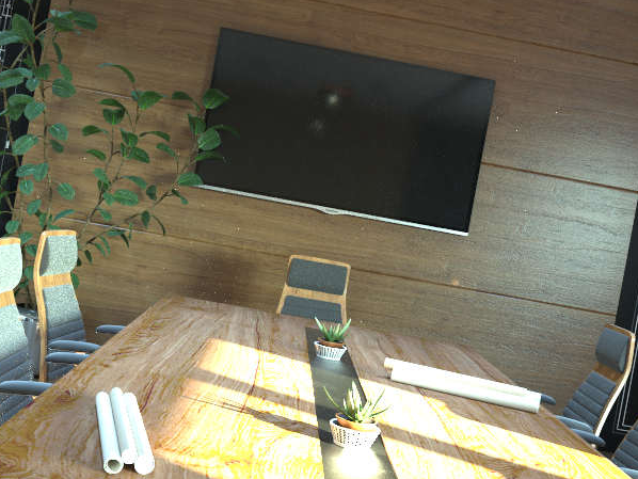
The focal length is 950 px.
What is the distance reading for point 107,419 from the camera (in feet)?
7.86

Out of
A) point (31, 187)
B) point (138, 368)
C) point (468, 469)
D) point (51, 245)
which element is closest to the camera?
point (468, 469)

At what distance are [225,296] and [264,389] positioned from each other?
3.67 m

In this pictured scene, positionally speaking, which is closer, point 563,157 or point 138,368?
point 138,368

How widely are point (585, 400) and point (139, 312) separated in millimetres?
3416

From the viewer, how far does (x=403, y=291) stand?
22.8 ft

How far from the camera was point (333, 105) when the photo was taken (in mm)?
6801

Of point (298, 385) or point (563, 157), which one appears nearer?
point (298, 385)

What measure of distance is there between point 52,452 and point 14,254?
64.6 inches

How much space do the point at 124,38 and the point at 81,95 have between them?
1.67 feet

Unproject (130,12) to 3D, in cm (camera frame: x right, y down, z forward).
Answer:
(-135, -163, 679)

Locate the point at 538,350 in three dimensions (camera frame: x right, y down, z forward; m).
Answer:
(1.63, 0.82, 7.00)

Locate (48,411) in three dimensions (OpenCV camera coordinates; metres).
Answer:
(-0.71, 0.45, 2.52)

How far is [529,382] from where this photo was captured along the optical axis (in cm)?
701

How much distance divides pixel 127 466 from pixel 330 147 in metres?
4.82

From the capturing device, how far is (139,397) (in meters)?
2.85

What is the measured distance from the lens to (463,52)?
6.89 m

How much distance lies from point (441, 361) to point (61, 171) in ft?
11.2

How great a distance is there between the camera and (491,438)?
10.3ft

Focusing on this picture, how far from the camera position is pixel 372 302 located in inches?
273

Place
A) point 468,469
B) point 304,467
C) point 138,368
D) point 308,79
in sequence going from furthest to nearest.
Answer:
point 308,79 → point 138,368 → point 468,469 → point 304,467

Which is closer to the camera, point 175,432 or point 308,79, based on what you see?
point 175,432

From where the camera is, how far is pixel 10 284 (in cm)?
363
